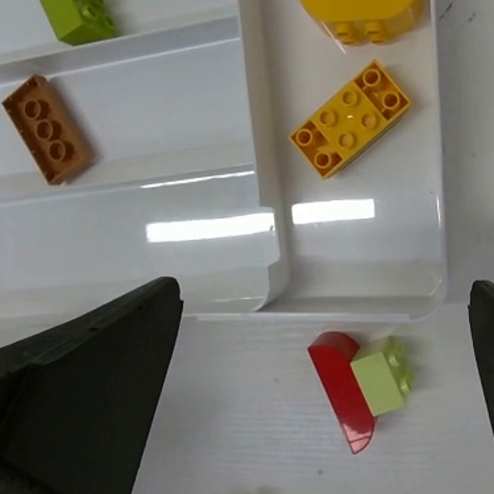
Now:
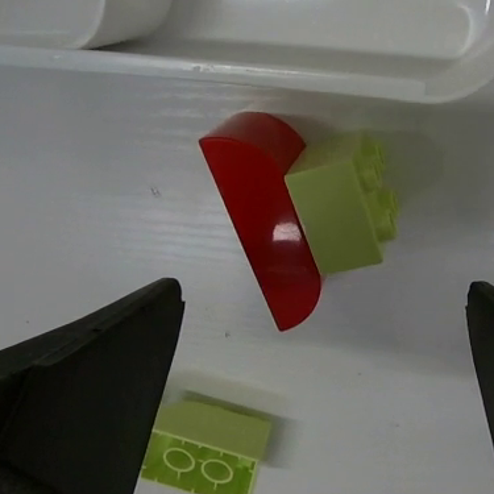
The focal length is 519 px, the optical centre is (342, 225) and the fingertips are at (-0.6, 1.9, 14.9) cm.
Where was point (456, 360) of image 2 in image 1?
[467, 479]
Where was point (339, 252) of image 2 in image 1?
[381, 402]
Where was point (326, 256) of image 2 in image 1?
[374, 405]
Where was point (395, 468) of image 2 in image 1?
out of view
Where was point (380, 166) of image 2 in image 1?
[398, 355]
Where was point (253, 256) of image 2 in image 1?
[337, 409]
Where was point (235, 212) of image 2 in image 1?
[326, 385]
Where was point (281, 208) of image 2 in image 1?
[350, 381]
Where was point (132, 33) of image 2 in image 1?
[272, 298]
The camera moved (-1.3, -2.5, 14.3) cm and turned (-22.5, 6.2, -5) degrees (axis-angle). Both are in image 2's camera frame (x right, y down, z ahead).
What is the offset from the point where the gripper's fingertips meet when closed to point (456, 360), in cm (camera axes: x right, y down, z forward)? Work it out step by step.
Match in image 1: (467, 479)
Lens distortion: small
Without the rotation = (467, 479) rotated by (22.5, -6.2, 5) degrees = (387, 262)
Shift in y = 262 - 360 = -98 px
Pixels from centre = 262 - 225 = 37 px
Depth = (focal length · move down - pixels from centre · move ahead) / shift = (519 · (-2.5) - 37 · 14.3) / (-98) = (-1297.5 - 529.1) / (-98) = -1826.6 / (-98) = 18.6 cm
Right of the camera = (x - centre x) · depth / focal length = (456 - 342) · 18.6 / 519 = 4.1 cm
Down from the camera = (y - centre y) · depth / focal length = (360 - 225) · 18.6 / 519 = 4.8 cm
From the fingertips = (right, down, depth) - fingertips = (4.1, 4.8, 18.6) - (-0.6, 1.9, 14.9) = (4.7, 2.9, 3.7) cm
Would closing now pinch that exact spot? no
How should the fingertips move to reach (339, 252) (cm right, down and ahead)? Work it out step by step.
Match in image 1: (381, 402)
Lens distortion: small
Without the rotation = (381, 402) rotated by (22.5, -6.2, 5) degrees = (318, 192)
Shift in y = 192 - 252 = -60 px
Pixels from centre = 192 - 225 = -33 px
Depth = (focal length · move down - pixels from centre · move ahead) / shift = (519 · (-2.5) - (-33) · 14.3) / (-60) = (-1297.5 - (-471.9)) / (-60) = -825.6 / (-60) = 13.8 cm
Right of the camera = (x - centre x) · depth / focal length = (339 - 342) · 13.8 / 519 = -0.1 cm
Down from the camera = (y - centre y) · depth / focal length = (252 - 225) · 13.8 / 519 = 0.7 cm
From the fingertips = (right, down, depth) - fingertips = (-0.1, 0.7, 13.8) - (-0.6, 1.9, 14.9) = (0.5, -1.2, -1.1) cm
Would closing now pinch that exact spot? maybe
